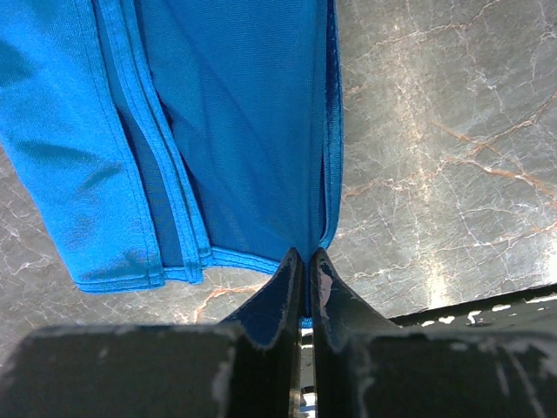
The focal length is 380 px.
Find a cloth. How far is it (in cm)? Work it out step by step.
Location: (160, 102)
Edges: (3, 146), (341, 146)
Span in the image = 341 - 3 = 338 px
Physical span: about 15.9 cm
Depth = focal length * physical span / span in the image = 380 * 15.9 / 338 = 17.9 cm
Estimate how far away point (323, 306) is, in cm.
8.9
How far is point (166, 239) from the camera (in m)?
0.200
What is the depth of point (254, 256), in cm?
20.5
